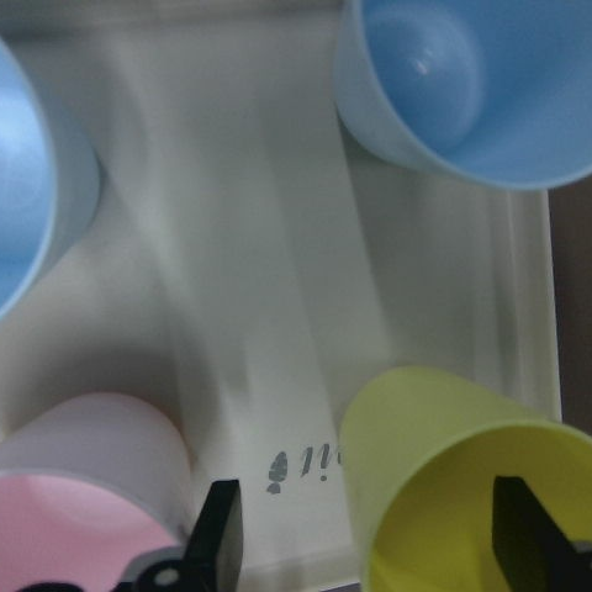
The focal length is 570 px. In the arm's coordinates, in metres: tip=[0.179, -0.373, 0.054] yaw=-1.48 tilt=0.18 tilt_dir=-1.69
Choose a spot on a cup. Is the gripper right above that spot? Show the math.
Cup: at (429, 438)
Where the gripper would land: (366, 503)
Offset right in the picture ≈ 0.014 m
Offset up in the picture ≈ 0.023 m
Picture right, in the arm's axes = (cos(yaw), sin(yaw)) = (cos(-1.48), sin(-1.48)) = (0.091, -0.996)
Picture up, in the arm's axes = (-sin(yaw), cos(yaw)) = (0.996, 0.091)
Move = offset right * picture right + offset up * picture up = 0.014 * (0.091, -0.996) + 0.023 * (0.996, 0.091) = (0.024, -0.012) m
Target = tip + move = (0.179, -0.373) + (0.024, -0.012) = (0.203, -0.385) m
Distance to move = sqrt(0.024^2 + (-0.012)^2) = 0.027 m
Lined up (within 0.02 m)? 0.027 >= 0.02, so no
